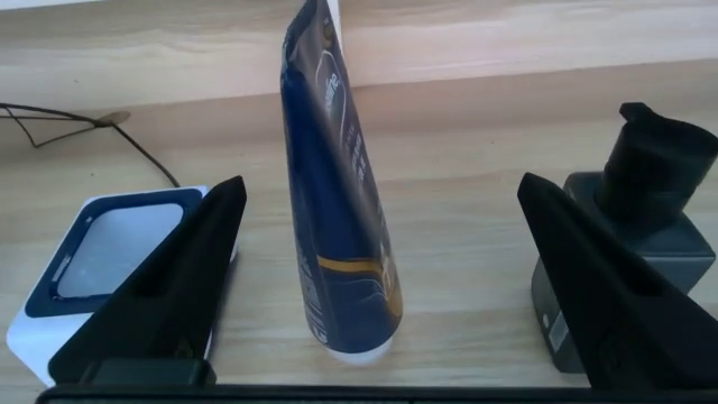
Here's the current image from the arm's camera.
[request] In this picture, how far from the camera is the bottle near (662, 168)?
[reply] 0.134 m.
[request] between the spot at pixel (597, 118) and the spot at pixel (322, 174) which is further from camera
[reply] The spot at pixel (597, 118).
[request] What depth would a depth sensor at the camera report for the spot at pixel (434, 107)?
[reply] 0.417 m.
